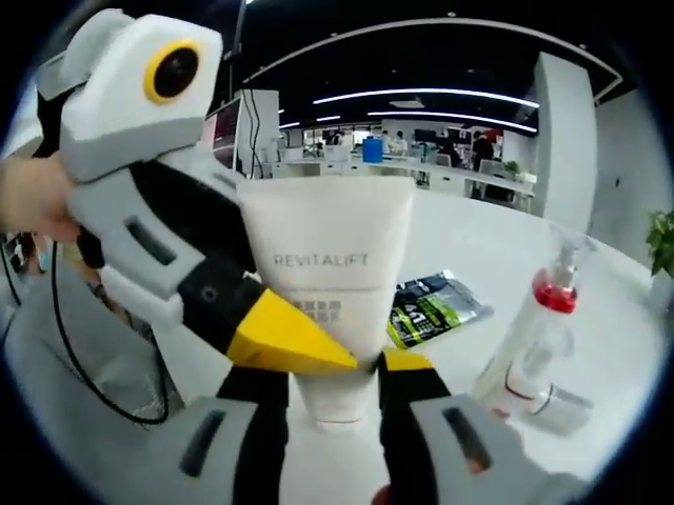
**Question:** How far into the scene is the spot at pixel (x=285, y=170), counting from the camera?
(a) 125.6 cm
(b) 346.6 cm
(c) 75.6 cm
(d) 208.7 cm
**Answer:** (b)

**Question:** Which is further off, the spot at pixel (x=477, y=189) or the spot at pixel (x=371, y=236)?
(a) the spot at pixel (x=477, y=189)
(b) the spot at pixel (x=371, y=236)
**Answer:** (a)

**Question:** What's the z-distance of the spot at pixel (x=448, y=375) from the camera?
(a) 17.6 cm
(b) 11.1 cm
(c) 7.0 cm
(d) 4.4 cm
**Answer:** (a)

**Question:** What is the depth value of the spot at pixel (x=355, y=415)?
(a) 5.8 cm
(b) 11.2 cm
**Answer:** (b)

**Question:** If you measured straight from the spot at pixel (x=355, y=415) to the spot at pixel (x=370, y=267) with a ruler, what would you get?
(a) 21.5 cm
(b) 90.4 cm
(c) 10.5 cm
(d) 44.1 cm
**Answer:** (c)

